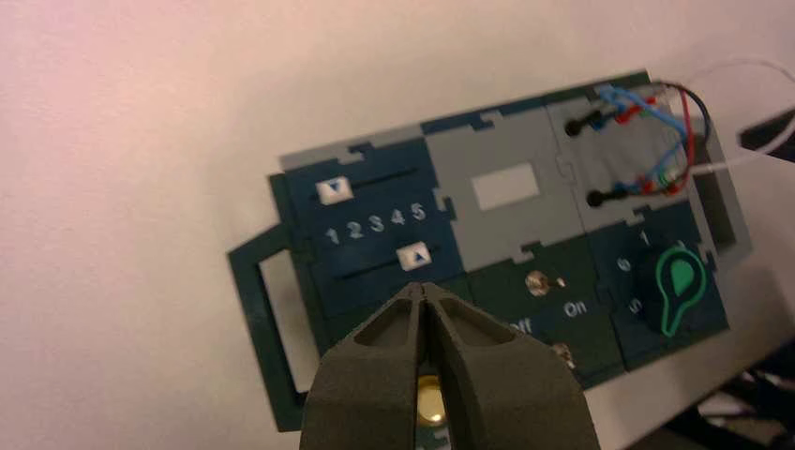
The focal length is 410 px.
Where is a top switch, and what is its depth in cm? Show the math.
Pixel: (335, 191)
Opposite edges: (318, 195), (349, 186)
Span in pixels = √((349 - 318)² + (195 - 186)²) = 32 px
Actual span ≈ 2.1 cm
Distance from the camera = focal length · actual span / span in pixels = 410 · 2.1 / 32 = 26.9 cm
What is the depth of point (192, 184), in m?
0.332
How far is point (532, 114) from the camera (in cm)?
30.5
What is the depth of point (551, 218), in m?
0.302
